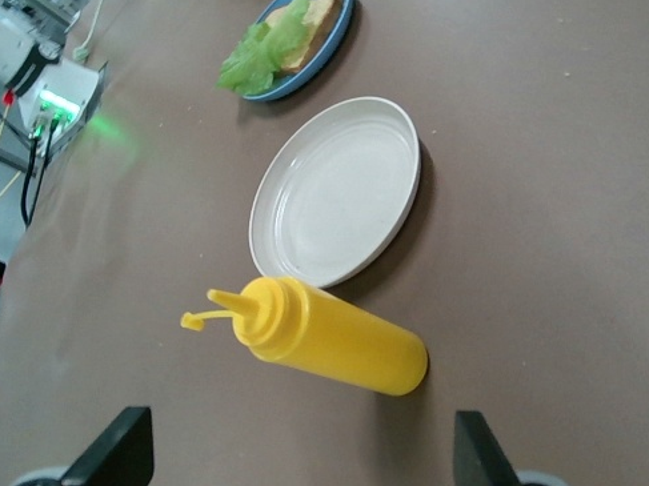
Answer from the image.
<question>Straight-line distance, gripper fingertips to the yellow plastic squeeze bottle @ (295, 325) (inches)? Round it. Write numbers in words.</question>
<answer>four inches</answer>
